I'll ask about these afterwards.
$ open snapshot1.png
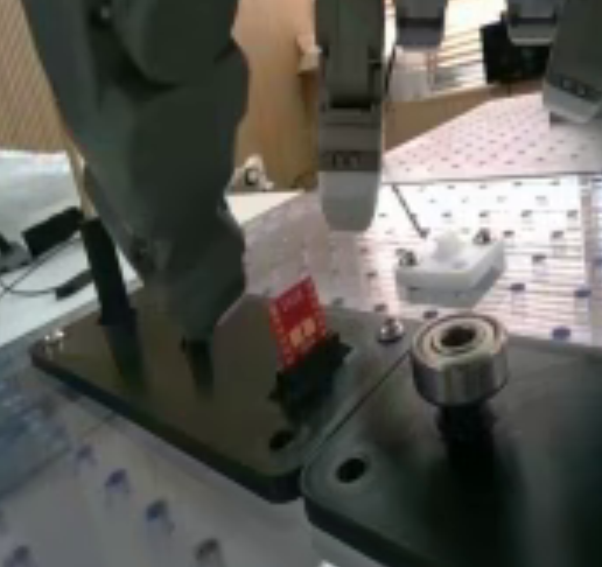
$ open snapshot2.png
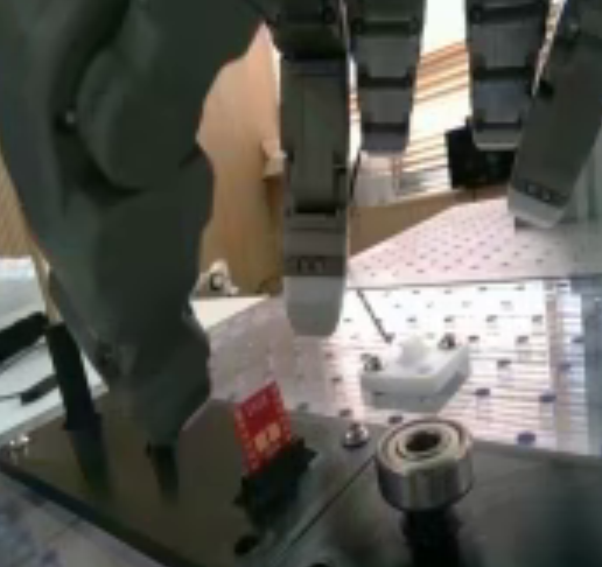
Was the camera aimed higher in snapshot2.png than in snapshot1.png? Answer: Yes
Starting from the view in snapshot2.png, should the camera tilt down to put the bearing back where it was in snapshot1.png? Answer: Yes
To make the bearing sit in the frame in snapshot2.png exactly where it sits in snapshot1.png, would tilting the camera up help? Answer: No
